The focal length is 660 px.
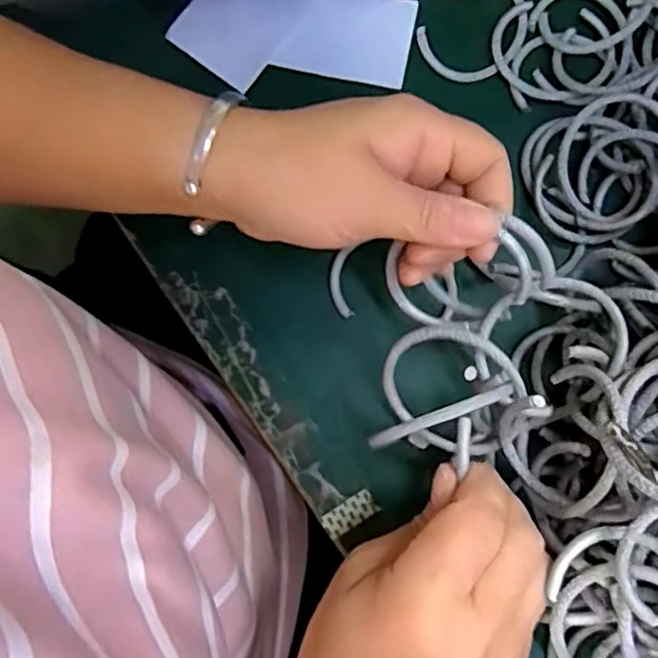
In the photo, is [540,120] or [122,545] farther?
[540,120]

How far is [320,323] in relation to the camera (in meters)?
0.339

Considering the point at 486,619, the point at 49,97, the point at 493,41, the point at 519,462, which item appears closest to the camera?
the point at 486,619

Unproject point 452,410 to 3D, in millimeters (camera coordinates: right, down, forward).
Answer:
(49, 32, 256)

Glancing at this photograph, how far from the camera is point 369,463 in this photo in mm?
335

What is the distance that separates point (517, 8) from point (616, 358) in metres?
0.197

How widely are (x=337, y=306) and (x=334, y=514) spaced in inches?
4.05

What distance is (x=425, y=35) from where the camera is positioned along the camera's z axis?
342 millimetres

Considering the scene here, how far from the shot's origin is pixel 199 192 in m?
0.239

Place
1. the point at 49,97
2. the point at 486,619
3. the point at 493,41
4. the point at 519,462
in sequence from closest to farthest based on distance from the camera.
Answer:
the point at 486,619 → the point at 49,97 → the point at 519,462 → the point at 493,41

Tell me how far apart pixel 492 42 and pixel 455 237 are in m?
0.160

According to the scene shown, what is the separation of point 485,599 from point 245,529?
0.146 meters

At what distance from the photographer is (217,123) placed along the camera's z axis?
23.7 centimetres

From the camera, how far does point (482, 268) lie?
335 mm

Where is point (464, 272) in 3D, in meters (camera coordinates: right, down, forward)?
(0.071, -0.030, 0.337)

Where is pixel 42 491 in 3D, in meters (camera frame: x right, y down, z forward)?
(-0.084, 0.047, 0.203)

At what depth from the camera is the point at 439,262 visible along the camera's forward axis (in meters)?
0.254

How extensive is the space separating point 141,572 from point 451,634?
0.107m

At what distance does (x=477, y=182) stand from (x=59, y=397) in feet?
0.535

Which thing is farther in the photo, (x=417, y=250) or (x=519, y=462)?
(x=519, y=462)

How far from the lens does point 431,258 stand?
25.0cm

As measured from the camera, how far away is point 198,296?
0.342 m

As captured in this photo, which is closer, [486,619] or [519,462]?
[486,619]
